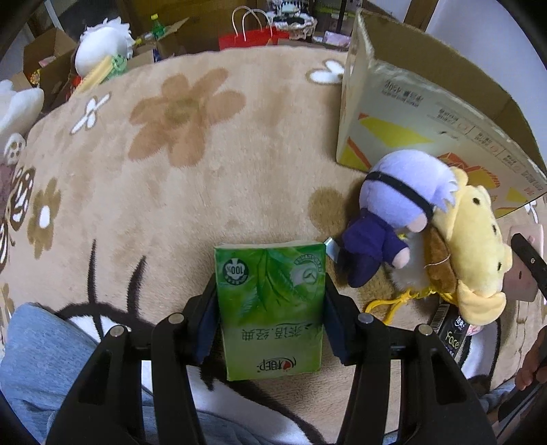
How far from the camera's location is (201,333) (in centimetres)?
7.1

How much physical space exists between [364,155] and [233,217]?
0.121m

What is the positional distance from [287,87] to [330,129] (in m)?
0.077

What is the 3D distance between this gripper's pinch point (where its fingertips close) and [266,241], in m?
0.040

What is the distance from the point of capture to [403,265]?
0.347ft

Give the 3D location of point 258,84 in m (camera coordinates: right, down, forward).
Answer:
(-0.014, -0.162, 0.208)

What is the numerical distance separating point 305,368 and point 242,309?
4.7 cm

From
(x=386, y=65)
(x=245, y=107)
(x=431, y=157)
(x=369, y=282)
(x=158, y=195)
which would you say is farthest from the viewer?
(x=245, y=107)

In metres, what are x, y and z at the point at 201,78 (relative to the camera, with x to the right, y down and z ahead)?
(-0.090, -0.189, 0.217)

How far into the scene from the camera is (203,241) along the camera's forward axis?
0.539 feet

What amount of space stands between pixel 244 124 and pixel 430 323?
0.874ft

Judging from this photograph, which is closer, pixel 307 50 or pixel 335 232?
pixel 335 232

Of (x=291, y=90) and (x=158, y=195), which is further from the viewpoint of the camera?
(x=291, y=90)

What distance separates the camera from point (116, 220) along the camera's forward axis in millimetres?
168

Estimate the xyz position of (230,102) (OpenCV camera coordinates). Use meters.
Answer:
(-0.043, -0.131, 0.200)

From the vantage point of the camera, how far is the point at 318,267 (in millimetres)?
93

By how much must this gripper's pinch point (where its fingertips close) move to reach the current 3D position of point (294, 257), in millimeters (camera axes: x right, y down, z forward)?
(11, -20, -39)

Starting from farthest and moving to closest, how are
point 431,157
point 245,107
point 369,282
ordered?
point 245,107, point 369,282, point 431,157

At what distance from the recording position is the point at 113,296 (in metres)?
0.149

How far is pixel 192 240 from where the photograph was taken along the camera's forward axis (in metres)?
0.164

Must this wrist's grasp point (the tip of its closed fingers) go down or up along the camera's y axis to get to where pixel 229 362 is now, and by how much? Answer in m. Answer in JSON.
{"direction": "down", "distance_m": 0.033}

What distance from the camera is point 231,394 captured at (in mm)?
128

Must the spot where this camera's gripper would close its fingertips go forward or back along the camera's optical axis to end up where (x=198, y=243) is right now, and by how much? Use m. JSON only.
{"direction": "forward", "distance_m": 0.033}

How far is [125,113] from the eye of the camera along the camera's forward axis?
0.205m

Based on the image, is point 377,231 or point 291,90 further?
point 291,90

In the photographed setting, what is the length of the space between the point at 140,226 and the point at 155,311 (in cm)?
7.7

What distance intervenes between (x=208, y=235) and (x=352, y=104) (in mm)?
146
